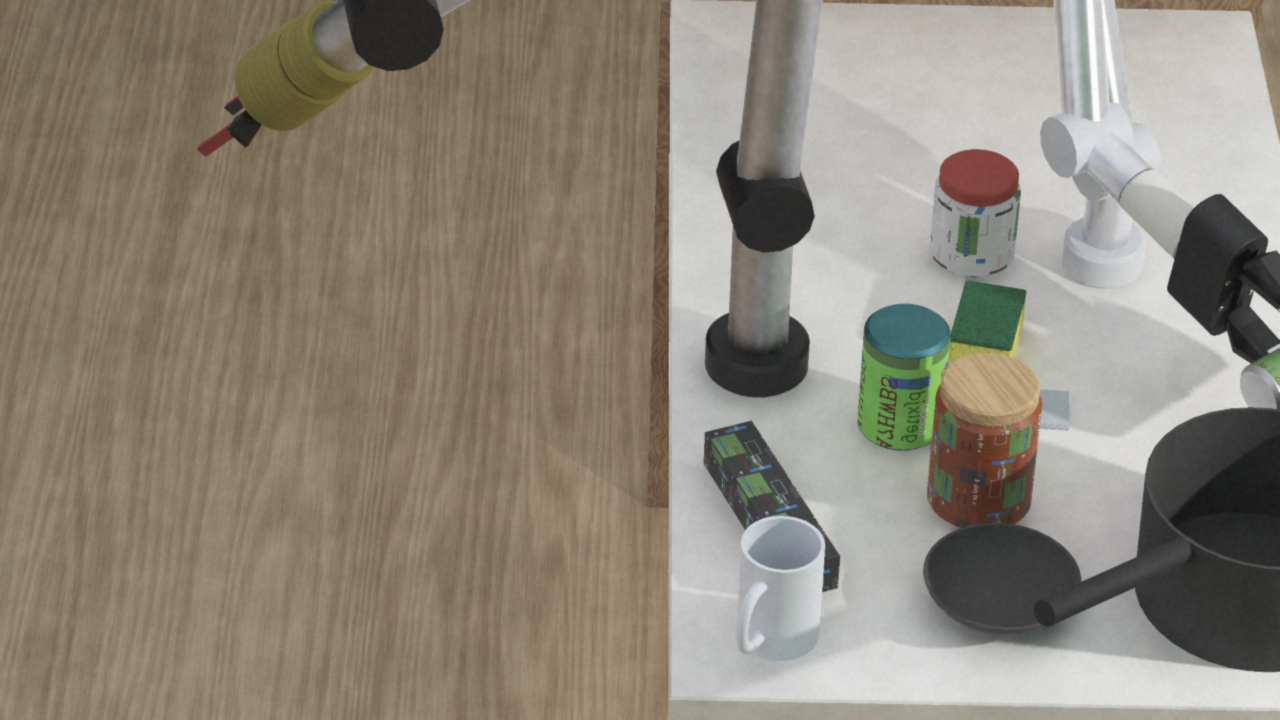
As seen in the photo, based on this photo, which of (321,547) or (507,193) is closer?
(321,547)

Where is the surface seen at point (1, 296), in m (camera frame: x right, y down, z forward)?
(-0.767, -0.076, 4.425)

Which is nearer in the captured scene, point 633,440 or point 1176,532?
point 1176,532

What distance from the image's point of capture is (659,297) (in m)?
3.96

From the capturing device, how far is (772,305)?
10.466 feet

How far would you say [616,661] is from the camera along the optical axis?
3.96 metres

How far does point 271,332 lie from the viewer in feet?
14.37

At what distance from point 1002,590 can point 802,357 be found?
0.31 m

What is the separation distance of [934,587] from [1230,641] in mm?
244

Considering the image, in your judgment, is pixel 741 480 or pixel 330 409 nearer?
pixel 741 480

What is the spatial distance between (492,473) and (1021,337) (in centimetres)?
103.2

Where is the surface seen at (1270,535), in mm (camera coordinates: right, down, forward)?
(531, 148, 3099)

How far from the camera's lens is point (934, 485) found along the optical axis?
3097mm

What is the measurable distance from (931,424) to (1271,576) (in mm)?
379

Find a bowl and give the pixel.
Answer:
[997,576]

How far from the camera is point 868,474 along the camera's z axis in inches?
124.27

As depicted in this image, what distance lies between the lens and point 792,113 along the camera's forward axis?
306.4 cm

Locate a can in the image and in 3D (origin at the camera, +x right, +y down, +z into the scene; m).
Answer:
(901, 375), at (0.222, 0.013, 3.124)

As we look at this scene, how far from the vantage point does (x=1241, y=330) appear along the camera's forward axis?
318.5 cm
